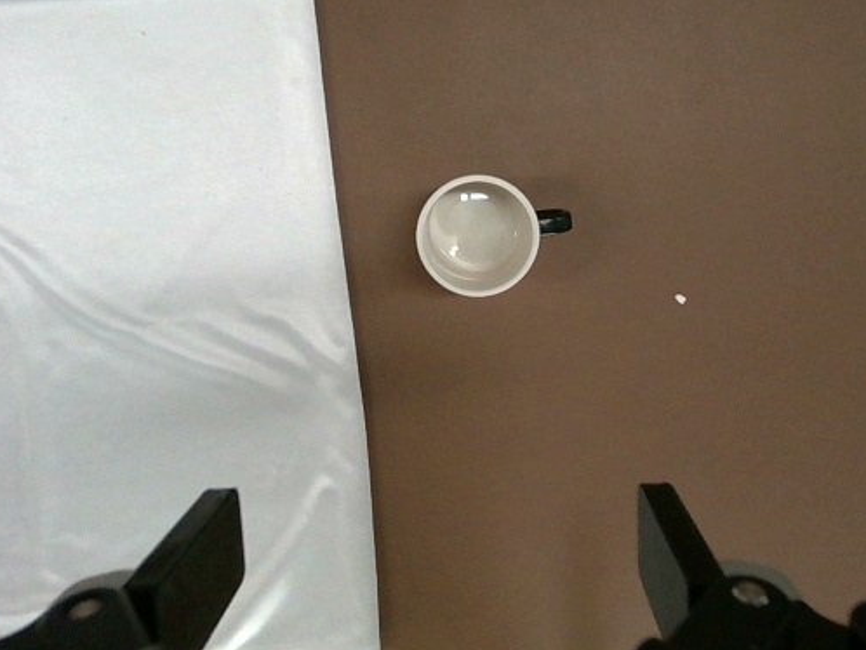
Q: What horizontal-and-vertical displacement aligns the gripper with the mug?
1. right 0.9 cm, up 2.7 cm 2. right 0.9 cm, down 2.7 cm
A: 1
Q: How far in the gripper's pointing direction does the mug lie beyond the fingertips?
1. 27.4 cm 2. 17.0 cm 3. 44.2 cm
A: 3
